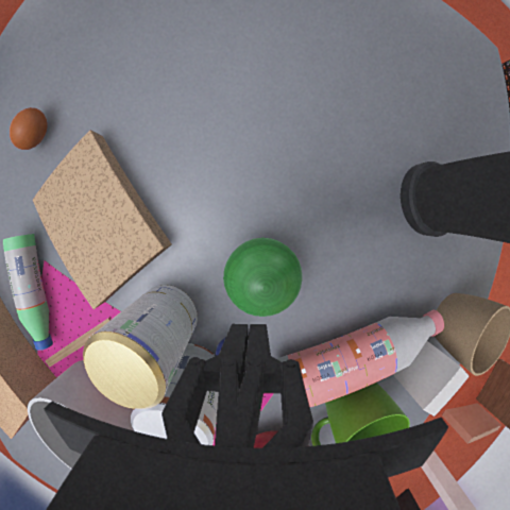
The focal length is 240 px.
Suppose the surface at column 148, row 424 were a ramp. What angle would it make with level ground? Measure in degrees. 0
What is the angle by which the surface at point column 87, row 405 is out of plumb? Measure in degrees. 2
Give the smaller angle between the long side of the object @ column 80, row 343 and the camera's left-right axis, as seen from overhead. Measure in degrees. 30
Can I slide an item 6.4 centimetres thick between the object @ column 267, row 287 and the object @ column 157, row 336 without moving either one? Nope.
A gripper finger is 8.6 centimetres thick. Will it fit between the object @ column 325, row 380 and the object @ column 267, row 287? Nope.
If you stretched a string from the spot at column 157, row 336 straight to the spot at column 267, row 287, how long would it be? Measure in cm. 8.7
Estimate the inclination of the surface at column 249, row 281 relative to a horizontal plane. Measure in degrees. 23
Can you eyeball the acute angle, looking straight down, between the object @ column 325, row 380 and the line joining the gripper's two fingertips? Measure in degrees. 17
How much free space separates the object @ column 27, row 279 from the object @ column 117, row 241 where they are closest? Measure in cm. 3.6
